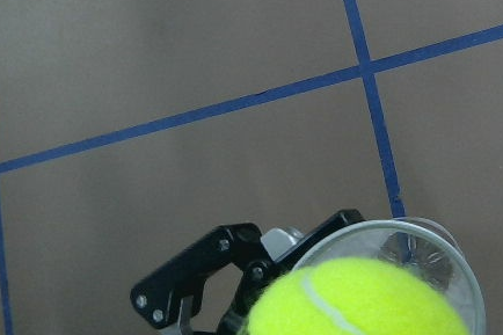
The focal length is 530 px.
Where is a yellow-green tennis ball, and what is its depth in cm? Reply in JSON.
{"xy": [347, 318], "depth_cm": 16.3}
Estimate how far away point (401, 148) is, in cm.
41.6
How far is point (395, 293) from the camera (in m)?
0.169
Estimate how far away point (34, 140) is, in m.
0.536
